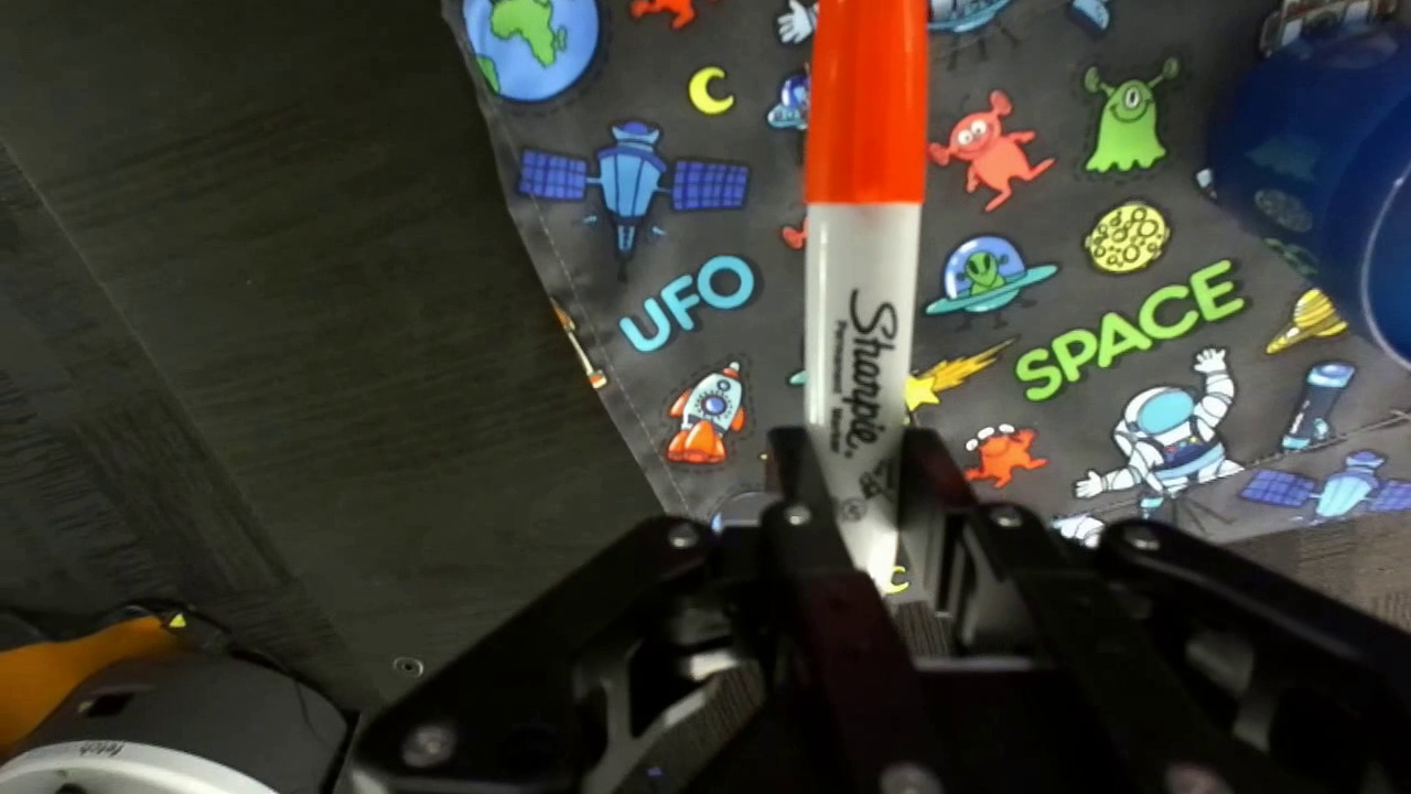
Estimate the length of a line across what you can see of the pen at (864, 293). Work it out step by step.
Real span ≈ 2.1 cm
Opposite edges: (805, 290), (915, 297)
Span in the image = √((915 - 805)² + (297 - 290)²) = 110 px
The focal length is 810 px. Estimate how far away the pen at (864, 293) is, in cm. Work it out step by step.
Distance from the camera = focal length × real span / span in the image = 810 × 2.1 / 110 = 15.5 cm
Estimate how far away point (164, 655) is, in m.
1.453
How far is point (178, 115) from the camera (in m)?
0.242
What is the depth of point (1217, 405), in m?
0.276
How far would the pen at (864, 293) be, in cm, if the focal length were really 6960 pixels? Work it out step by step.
Distance from the camera = focal length × real span / span in the image = 6960 × 2.1 / 110 = 132.9 cm
